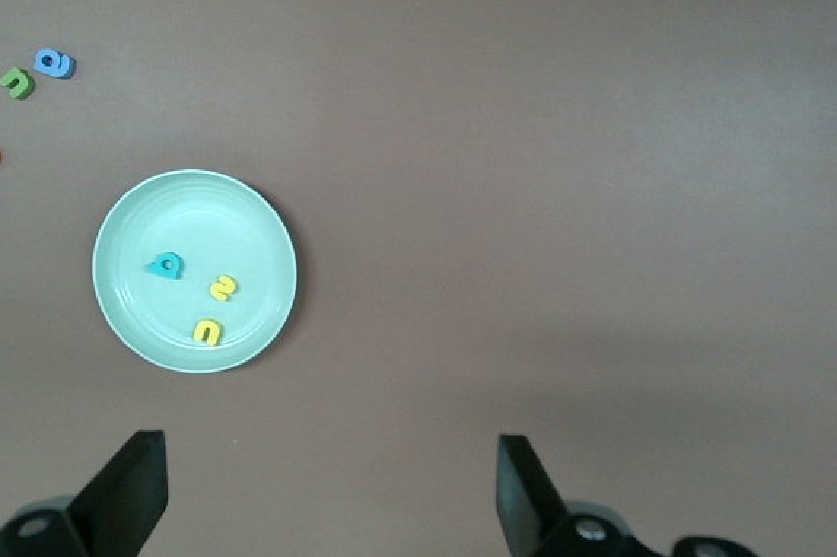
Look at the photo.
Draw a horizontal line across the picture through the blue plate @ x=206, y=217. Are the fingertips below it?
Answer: yes
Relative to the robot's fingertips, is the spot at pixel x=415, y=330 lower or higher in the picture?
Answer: higher
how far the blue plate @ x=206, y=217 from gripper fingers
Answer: 43.0 cm
